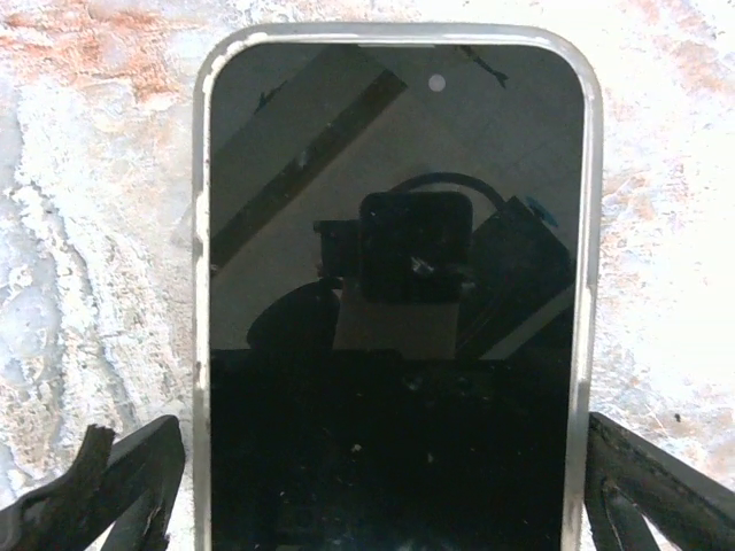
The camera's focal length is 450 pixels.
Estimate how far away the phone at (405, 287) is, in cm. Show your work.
True size ≈ 8.5 cm
Edge pixels: (196, 286), (592, 288)
Size in pixels = √((592 − 196)² + (288 − 286)²) = 396 px
Depth = focal length × true size ÷ size in pixels = 450 × 8.5 ÷ 396 = 9.7 cm
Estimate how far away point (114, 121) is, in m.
0.097
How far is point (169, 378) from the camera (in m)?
0.098
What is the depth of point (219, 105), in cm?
9.5
